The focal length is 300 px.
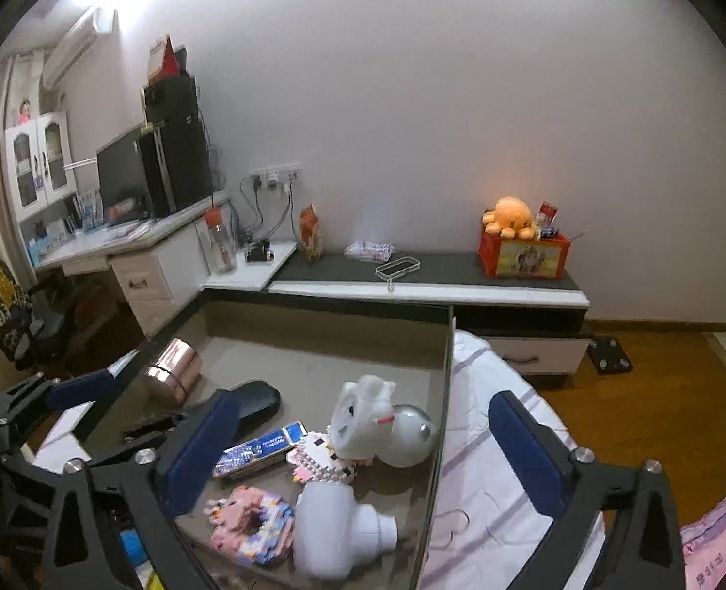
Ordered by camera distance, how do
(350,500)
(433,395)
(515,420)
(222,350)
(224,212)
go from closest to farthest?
(515,420), (350,500), (433,395), (222,350), (224,212)

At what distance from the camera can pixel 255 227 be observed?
128.3 cm

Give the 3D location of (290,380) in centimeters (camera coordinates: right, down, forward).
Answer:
(-6.8, 7.9, 26.3)

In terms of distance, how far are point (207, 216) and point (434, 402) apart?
1049 mm

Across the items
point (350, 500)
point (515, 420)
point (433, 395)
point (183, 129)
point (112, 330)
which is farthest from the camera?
point (112, 330)

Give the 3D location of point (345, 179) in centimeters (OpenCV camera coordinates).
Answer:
(-6.9, -45.8, 112.5)

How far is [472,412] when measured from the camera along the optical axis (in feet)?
0.72

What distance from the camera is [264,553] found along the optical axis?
0.371 feet

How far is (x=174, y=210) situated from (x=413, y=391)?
110.6cm

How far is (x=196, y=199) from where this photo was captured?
1.04m

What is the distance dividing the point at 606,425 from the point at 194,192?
1889 millimetres

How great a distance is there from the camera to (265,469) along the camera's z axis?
183 millimetres

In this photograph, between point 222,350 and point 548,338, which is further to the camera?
point 548,338

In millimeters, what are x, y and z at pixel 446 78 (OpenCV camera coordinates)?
(301, -793, 849)

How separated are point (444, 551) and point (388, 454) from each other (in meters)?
0.08

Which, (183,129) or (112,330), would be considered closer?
(183,129)

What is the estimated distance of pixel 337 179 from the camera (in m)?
1.13

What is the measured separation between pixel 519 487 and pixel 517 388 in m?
0.10

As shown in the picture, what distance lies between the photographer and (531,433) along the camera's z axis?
2.88 inches

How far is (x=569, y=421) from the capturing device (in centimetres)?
86.3

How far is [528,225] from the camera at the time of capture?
35.71 inches

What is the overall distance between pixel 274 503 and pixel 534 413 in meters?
0.21

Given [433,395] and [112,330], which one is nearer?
[433,395]
